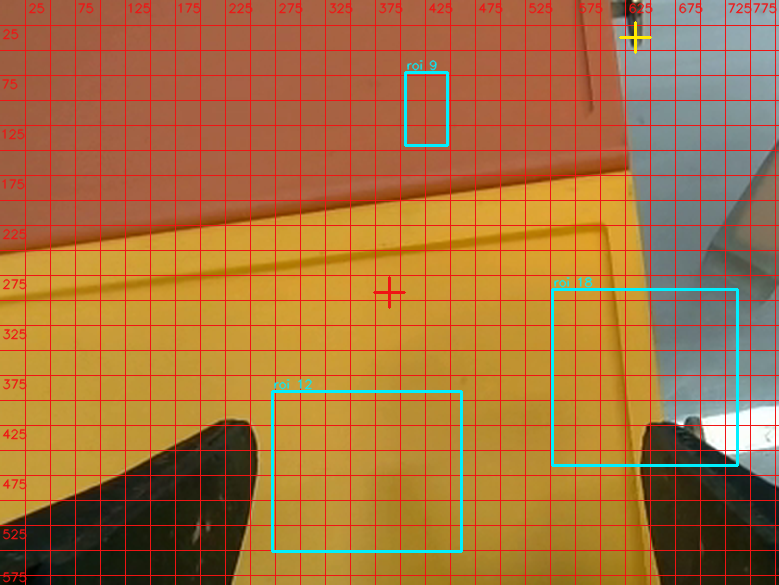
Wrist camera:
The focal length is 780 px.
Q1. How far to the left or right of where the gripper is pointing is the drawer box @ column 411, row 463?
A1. It's 0.4 in left.

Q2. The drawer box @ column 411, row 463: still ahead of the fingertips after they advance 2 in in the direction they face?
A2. no

